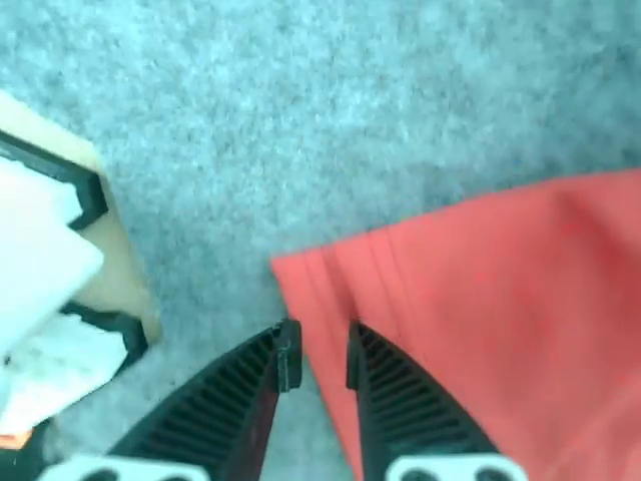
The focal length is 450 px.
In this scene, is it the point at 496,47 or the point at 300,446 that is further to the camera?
the point at 300,446

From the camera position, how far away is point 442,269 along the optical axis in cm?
15.9

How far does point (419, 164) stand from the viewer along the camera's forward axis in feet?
0.523

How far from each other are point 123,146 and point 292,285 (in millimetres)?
77

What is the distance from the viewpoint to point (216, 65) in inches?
5.78

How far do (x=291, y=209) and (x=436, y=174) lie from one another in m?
0.053

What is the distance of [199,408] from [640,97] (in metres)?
0.164

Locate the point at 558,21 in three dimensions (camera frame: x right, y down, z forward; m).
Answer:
(0.075, -0.066, 0.140)

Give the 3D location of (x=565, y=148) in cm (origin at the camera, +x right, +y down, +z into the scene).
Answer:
(8.6, -3.0, 15.7)

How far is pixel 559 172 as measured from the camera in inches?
6.32

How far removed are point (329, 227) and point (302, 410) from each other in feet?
0.296

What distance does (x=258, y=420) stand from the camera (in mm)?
97

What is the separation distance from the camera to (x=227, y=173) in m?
0.162

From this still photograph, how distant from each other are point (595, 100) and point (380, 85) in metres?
0.071

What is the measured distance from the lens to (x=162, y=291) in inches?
7.20

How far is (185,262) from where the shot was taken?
17.7cm

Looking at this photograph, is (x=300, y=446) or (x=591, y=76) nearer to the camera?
(x=591, y=76)

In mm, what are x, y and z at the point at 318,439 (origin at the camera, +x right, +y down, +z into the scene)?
(2, 95, 214)

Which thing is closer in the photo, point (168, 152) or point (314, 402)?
point (168, 152)

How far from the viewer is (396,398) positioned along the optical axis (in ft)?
0.300

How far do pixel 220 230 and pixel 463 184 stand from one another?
0.297ft
